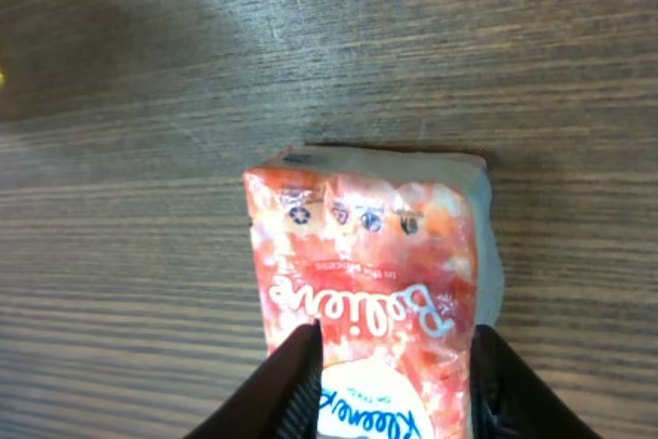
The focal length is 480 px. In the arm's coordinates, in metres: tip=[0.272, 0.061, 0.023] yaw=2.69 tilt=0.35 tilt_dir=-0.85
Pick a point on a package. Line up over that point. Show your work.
Package: at (378, 266)
Going straight down, the gripper lands at: (401, 334)
Offset right in the image ≈ -0.005 m
Offset up in the image ≈ 0.015 m
Image right, in the arm's axes = (cos(yaw), sin(yaw)) = (cos(2.69), sin(2.69)) = (-0.900, 0.436)
Image up, in the arm's axes = (-sin(yaw), cos(yaw)) = (-0.436, -0.900)
Move = offset right × image right + offset up × image up = -0.005 × (-0.900, 0.436) + 0.015 × (-0.436, -0.900) = (-0.002, -0.016) m
Target = tip + move = (0.272, 0.061) + (-0.002, -0.016) = (0.270, 0.045) m
Length of the move = √((-0.002)² + (-0.016)²) = 0.016 m
Already lined up (within 0.02 m)? 0.016 < 0.02, so yes
